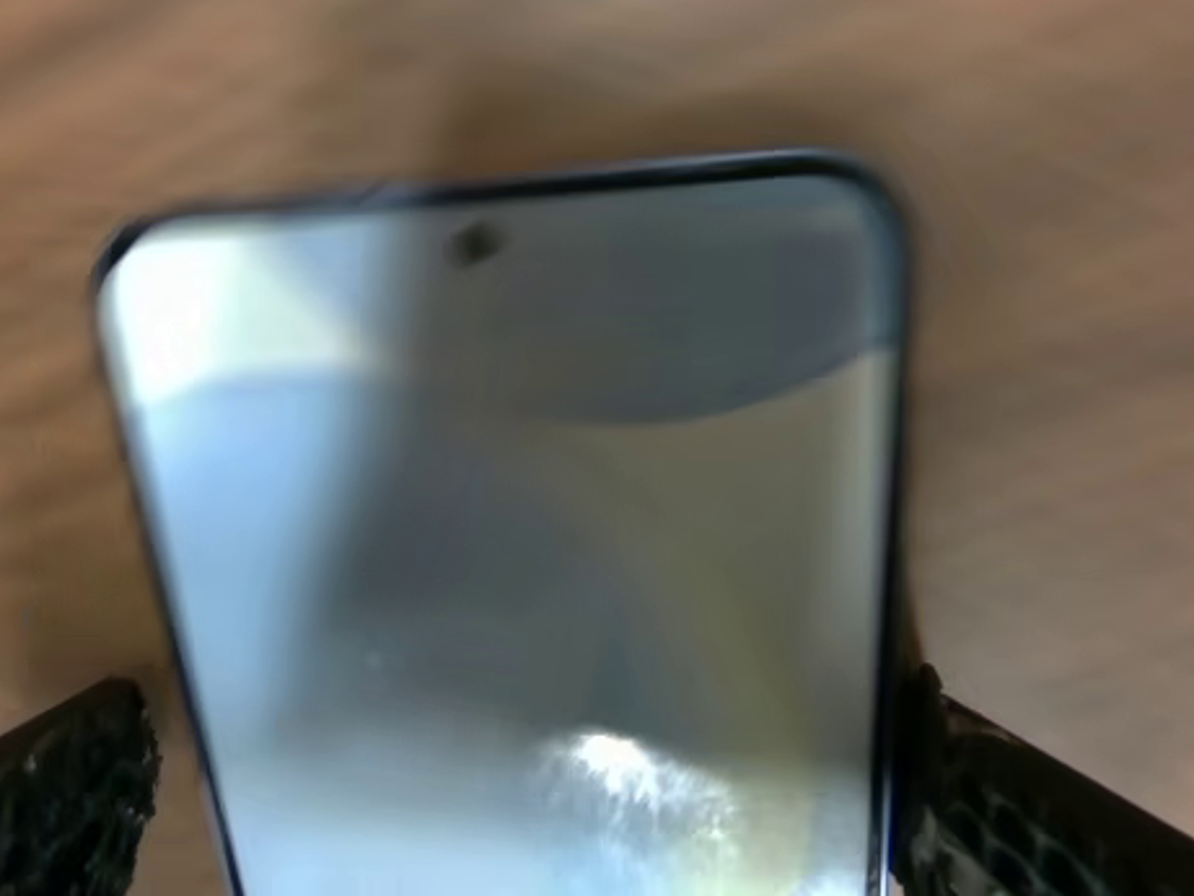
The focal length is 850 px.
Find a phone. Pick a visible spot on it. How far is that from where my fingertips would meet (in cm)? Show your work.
Where the fingertips would meet: at (519, 729), depth: about 9.5 cm
Phone: at (511, 402), depth: about 8.5 cm
Forward = object depth - fingertip depth = 8.5 - 9.5 = -1.0 cm
Right of the fingertips: about -0.1 cm
Down from the fingertips: about -3.7 cm
Distance = sqrt(forward^2 + right^2 + down^2) = sqrt((-1.0)^2 + (-0.1)^2 + (-3.7)^2) = 3.8 cm
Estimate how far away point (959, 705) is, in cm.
8.9
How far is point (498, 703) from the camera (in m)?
0.095
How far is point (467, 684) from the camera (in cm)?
9.4
